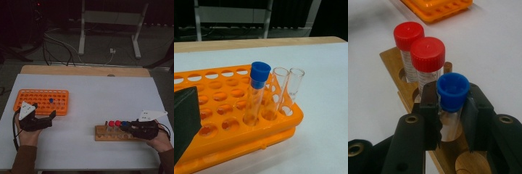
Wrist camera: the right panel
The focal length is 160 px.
From this vantage point, how far off is the small wooden peg near column 447, row 67? Answer in inches. Round it. Tell me briefly. Answer: 6 inches, roughly.
What's the z-distance of the blue-capped tube near column 452, row 99 from the camera? Answer in inches. Round it. Tell me briefly. Answer: Depth: 3 inches.
what is distance of the surface at column 357, row 85 to the camera
Answer in inches. Round it. Tell me briefly. Answer: Somewhere near 10 inches.
Can you tell how far the surface at column 390, row 29 is from the camera? Answer in inches. Round it. Tell me briefly. Answer: 14 inches or so.
For the surface at column 357, row 102 and the surface at column 434, row 143, how much farther from the camera is the first? Answer in inches. Round it. Answer in a sentence. Answer: It's 6 inches deeper.
